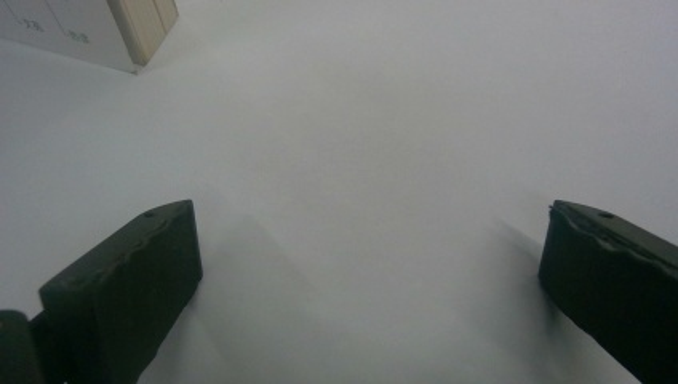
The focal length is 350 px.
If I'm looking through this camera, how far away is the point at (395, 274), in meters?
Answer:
0.096 metres
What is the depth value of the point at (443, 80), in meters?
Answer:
0.127 metres
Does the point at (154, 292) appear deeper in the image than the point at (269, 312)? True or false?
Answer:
False
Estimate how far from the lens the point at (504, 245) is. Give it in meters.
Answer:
0.100 metres
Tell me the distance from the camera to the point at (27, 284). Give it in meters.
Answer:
0.092 metres
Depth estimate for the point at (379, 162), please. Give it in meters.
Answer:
0.111 metres
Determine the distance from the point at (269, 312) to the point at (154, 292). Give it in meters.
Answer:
0.033 metres
